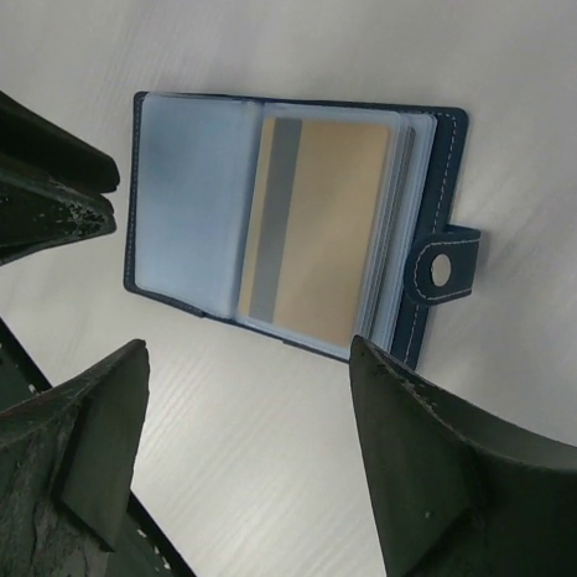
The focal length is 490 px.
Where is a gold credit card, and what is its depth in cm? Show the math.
Pixel: (318, 167)
Endpoints: (286, 329), (332, 122)
Apparent size = √((332 - 286)² + (329 - 122)²) = 212 px
Physical size ≈ 8.6 cm
Depth = focal length · physical size / apparent size = 490 · 8.6 / 212 = 19.9 cm
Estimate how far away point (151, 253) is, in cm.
24.8
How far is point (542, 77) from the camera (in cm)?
15.7
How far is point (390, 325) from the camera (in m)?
0.188
